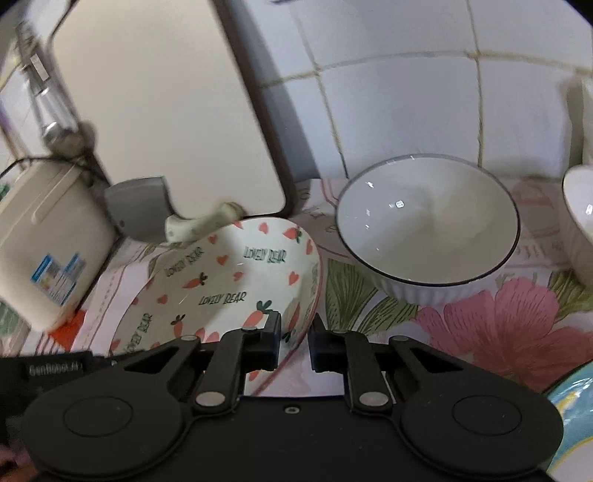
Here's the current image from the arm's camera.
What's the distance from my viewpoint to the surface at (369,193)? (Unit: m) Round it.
0.19
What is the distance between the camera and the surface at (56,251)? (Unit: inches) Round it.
11
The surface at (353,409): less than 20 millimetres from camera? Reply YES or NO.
NO.
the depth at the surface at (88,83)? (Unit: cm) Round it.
23
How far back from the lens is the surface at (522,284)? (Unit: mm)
136
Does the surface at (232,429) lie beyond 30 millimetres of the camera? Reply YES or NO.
YES.
